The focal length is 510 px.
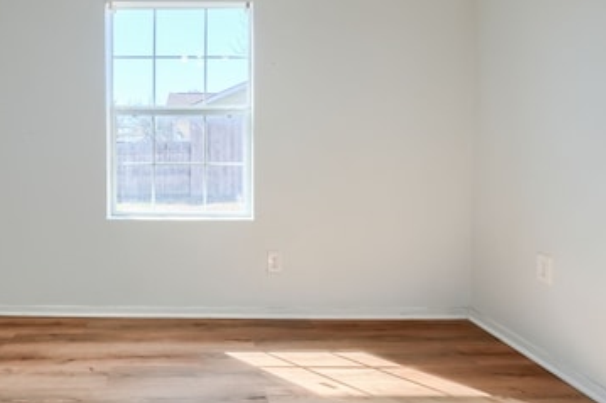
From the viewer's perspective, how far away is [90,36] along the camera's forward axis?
9.57 ft

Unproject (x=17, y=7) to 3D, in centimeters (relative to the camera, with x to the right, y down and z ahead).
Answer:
(-175, -119, 283)

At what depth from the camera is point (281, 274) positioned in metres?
3.25

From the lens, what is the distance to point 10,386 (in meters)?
2.15

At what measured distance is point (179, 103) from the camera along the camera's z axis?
3119 millimetres

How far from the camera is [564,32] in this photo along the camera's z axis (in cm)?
256

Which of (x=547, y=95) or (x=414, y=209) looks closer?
(x=547, y=95)

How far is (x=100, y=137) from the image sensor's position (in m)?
2.99

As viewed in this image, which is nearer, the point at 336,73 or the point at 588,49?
the point at 588,49

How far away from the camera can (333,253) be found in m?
3.29

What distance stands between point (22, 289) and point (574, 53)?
3.24 metres

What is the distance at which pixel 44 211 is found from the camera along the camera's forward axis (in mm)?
2984

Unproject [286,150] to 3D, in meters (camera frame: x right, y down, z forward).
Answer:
(-0.12, -0.32, 3.17)

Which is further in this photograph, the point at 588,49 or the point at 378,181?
the point at 378,181

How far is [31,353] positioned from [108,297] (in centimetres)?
65

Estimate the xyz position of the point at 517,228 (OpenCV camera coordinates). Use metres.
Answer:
(1.11, 0.13, 2.99)

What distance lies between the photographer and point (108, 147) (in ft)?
9.95

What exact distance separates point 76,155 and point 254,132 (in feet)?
3.66

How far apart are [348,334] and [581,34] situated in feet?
6.15

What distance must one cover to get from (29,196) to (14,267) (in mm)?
461

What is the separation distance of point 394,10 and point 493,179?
3.80 feet
